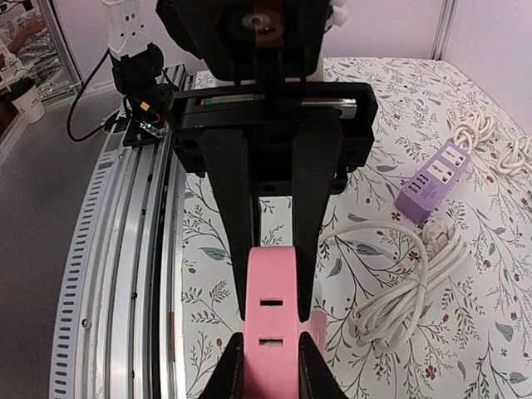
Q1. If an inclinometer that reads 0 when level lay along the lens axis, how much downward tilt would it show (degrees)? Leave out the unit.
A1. 52

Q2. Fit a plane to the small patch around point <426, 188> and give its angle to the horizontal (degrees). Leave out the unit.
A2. 1

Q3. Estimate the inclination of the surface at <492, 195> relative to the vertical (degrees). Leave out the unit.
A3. 90

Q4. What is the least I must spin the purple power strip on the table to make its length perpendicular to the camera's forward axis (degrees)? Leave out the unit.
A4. 38

